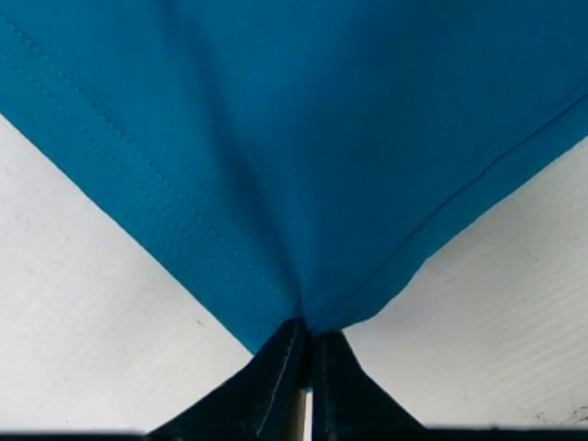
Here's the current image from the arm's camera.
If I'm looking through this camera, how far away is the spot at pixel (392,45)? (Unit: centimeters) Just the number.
12.4
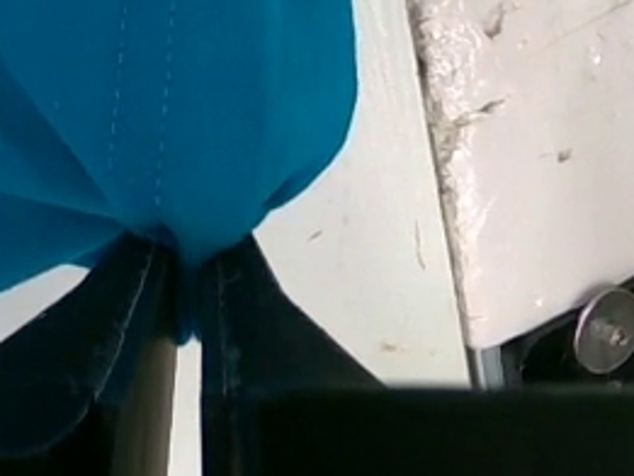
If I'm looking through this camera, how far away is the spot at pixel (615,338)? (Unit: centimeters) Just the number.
35.2
